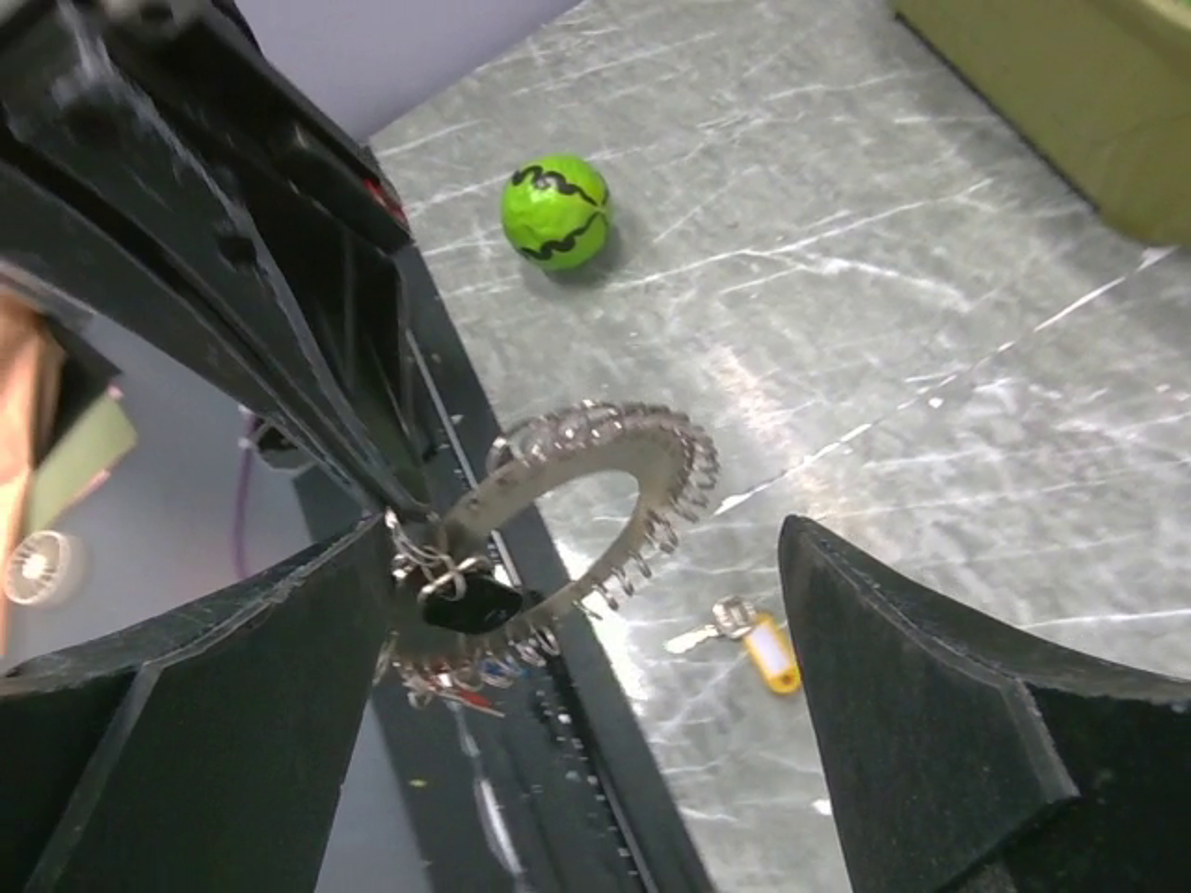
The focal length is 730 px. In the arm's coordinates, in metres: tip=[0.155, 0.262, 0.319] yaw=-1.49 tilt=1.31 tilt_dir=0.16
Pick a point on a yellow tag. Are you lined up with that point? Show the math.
Yellow tag: pixel (771, 650)
Spot straight below the gripper: (766, 685)
Gap right in the picture ≈ 0.005 m
Gap up in the picture ≈ 0.019 m
Picture right, in the arm's axes = (cos(yaw), sin(yaw)) = (cos(-1.49), sin(-1.49)) = (0.081, -0.997)
Picture up, in the arm's axes = (-sin(yaw), cos(yaw)) = (0.997, 0.081)
Move = gap right * picture right + gap up * picture up = 0.005 * (0.081, -0.997) + 0.019 * (0.997, 0.081) = (0.019, -0.003) m
Goal = tip + move = (0.155, 0.262) + (0.019, -0.003) = (0.174, 0.259) m
Distance to move = sqrt(0.019^2 + (-0.003)^2) = 0.019 m
Lined up (within 0.02 m)? 0.019 < 0.02, so yes
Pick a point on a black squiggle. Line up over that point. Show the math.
Black squiggle: pixel (544, 177)
Spot straight below the gripper: (766, 685)
Gap right in the picture ≈ -0.113 m
Gap up in the picture ≈ 0.333 m
Picture right, in the arm's axes = (cos(yaw), sin(yaw)) = (cos(-1.49), sin(-1.49)) = (0.081, -0.997)
Picture up, in the arm's axes = (-sin(yaw), cos(yaw)) = (0.997, 0.081)
Move = gap right * picture right + gap up * picture up = -0.113 * (0.081, -0.997) + 0.333 * (0.997, 0.081) = (0.323, 0.140) m
Goal = tip + move = (0.155, 0.262) + (0.323, 0.140) = (0.478, 0.402) m
Distance to move = sqrt(0.323^2 + 0.140^2) = 0.352 m
Lined up before the move (within 0.02 m)? 0.352 >= 0.02, so no
